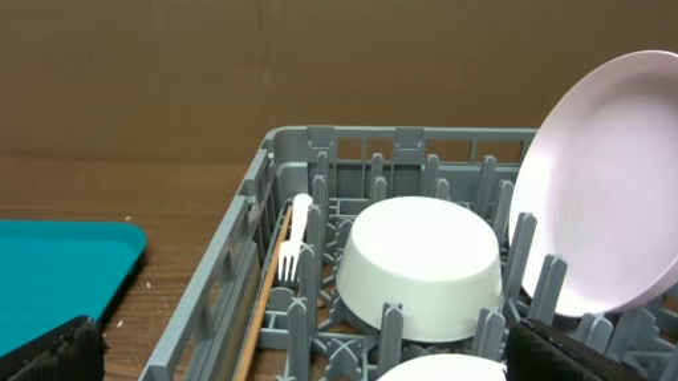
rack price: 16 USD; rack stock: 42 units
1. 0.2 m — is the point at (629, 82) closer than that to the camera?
No.
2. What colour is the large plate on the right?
Pale pink
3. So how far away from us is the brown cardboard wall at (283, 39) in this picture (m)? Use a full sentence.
As far as I can tell, the brown cardboard wall at (283, 39) is 0.563 m from the camera.
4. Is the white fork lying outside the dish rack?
No, the fork is inside the rack.
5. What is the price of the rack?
The rack's price is 16 USD.
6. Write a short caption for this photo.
Dishes loaded in a grey rack
